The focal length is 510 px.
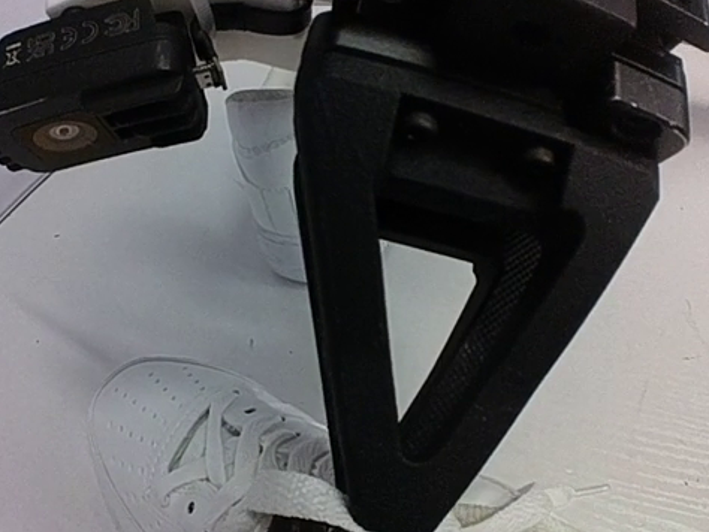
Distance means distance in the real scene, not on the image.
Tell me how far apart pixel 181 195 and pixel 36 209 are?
0.167 m

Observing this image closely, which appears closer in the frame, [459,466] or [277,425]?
[459,466]

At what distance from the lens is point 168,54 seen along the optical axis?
8.6 centimetres

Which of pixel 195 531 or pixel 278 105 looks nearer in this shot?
pixel 195 531

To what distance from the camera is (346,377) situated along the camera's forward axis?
0.263 ft

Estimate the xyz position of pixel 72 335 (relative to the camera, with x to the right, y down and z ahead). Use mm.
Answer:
(-186, 47, 300)

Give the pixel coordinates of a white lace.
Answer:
[284,501]

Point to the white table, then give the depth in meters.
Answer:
[688, 360], 0.222 meters

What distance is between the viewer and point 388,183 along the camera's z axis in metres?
0.081

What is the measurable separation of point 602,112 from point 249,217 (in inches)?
11.80

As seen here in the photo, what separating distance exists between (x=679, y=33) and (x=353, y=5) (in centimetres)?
5.5

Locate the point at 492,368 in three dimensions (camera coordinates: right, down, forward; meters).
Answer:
(0.023, 0.017, 0.082)

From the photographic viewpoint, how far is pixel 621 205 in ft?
0.252

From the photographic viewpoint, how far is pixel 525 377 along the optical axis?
0.082 m

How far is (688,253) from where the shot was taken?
26.7 cm

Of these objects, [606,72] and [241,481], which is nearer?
[606,72]

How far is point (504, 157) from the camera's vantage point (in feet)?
0.267

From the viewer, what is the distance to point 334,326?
0.079m
